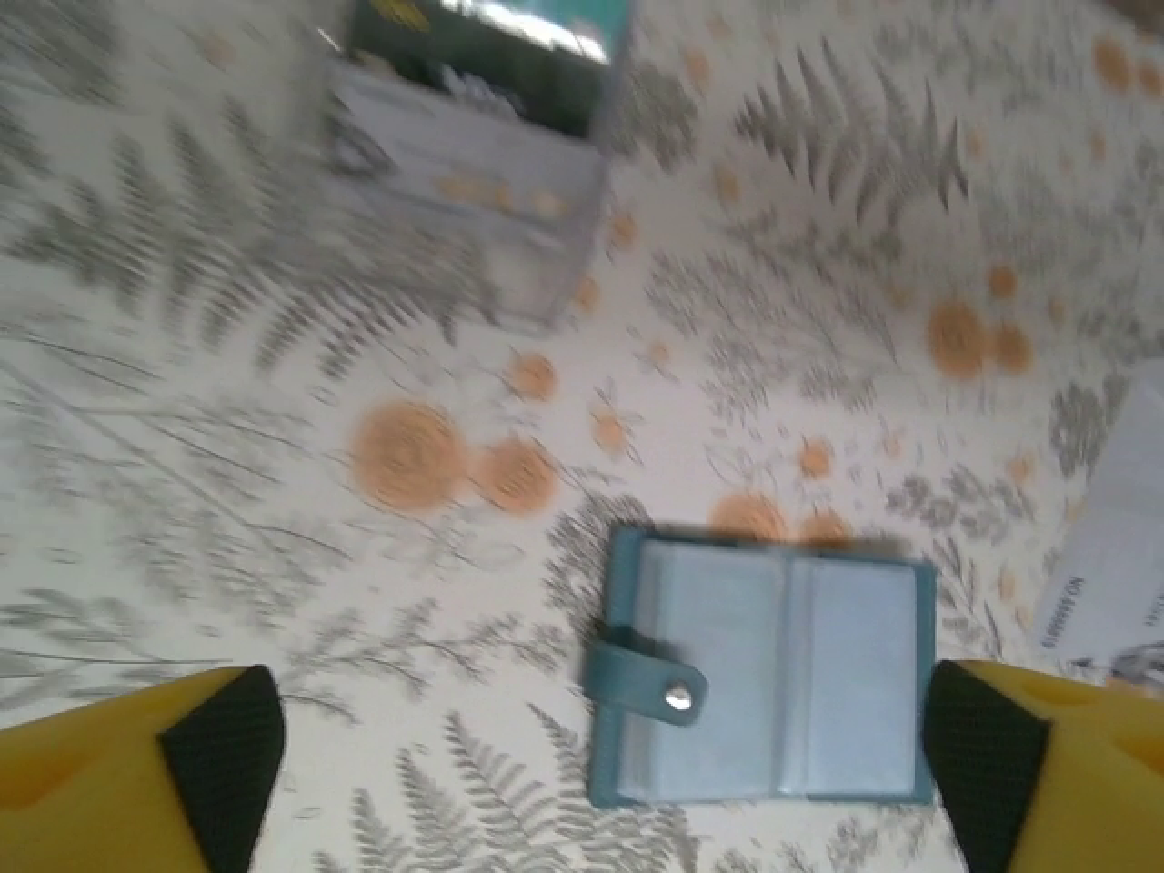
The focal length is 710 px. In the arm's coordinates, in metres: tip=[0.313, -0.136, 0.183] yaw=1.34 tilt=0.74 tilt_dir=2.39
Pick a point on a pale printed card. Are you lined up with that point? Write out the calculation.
Pale printed card: at (1113, 564)
Where the gripper would land if lowered straight down: (398, 618)
Offset right in the picture ≈ 0.396 m
Offset up in the picture ≈ 0.013 m
Picture right, in the arm's axes = (cos(yaw), sin(yaw)) = (cos(1.34), sin(1.34)) = (0.229, 0.973)
Picture up, in the arm's axes = (-sin(yaw), cos(yaw)) = (-0.973, 0.229)
Move = offset right × picture right + offset up × picture up = 0.396 × (0.229, 0.973) + 0.013 × (-0.973, 0.229) = (0.078, 0.388) m
Goal = tip + move = (0.313, -0.136) + (0.078, 0.388) = (0.391, 0.252) m
Length of the move = √(0.078² + 0.388²) = 0.396 m
Lined up (within 0.02 m)? 0.396 ≥ 0.02, so no
